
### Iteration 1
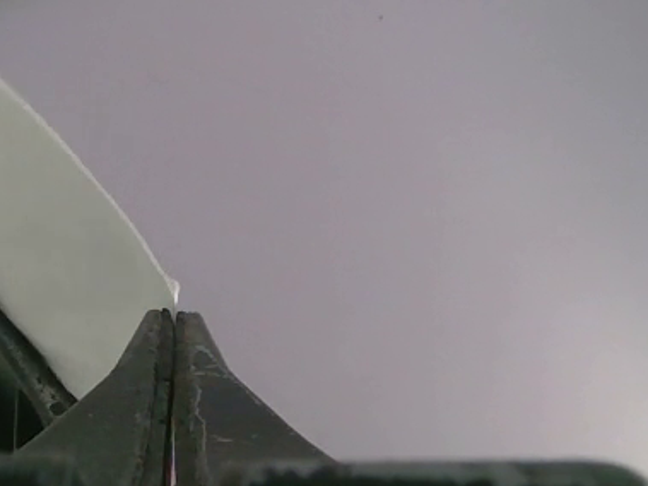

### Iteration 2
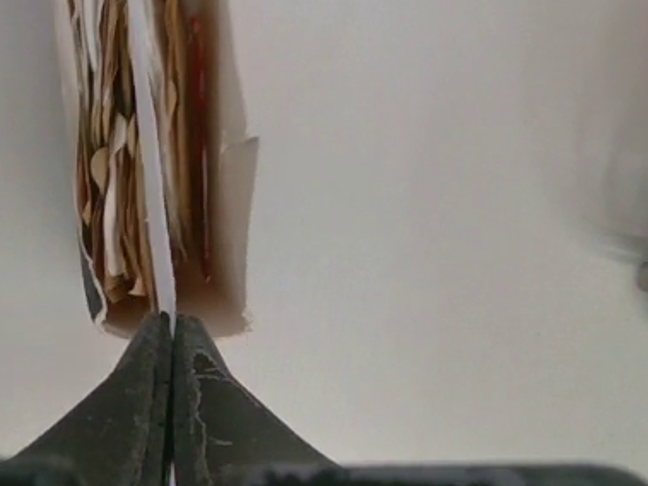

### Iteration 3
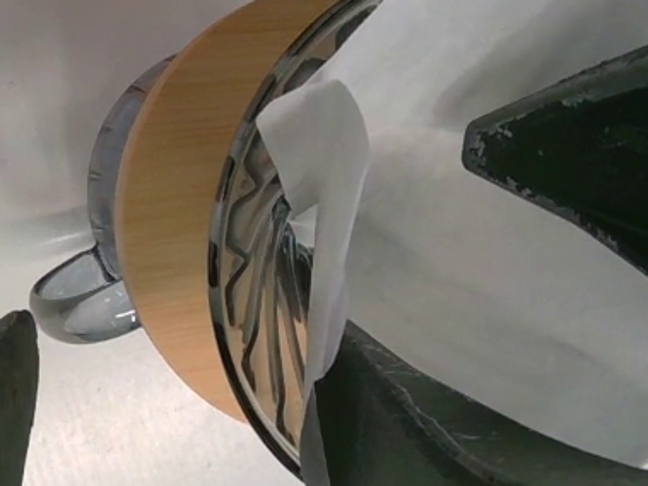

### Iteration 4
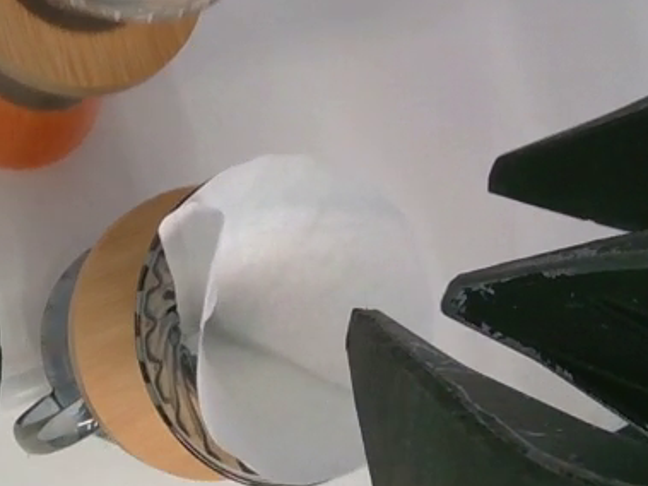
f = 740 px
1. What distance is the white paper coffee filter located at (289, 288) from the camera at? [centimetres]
26.8 cm.
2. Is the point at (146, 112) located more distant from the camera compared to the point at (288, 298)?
Yep.
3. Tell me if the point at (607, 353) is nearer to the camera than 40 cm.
Yep.
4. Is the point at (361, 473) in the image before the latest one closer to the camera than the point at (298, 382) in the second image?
Yep.
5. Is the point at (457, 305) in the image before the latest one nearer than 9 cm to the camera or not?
Nope.
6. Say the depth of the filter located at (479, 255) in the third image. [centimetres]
16.0 cm.
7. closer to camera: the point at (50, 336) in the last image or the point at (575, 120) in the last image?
The point at (50, 336) in the last image.
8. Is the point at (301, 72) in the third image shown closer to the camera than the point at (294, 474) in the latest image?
Yep.
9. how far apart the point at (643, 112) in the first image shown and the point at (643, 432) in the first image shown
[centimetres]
35.5 cm.
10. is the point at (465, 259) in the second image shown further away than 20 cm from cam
Yep.
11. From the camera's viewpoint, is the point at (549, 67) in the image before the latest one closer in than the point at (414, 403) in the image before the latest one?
Nope.
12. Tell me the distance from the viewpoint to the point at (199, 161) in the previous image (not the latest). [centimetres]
17.8 cm.
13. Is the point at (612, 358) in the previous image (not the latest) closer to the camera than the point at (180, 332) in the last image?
Yep.
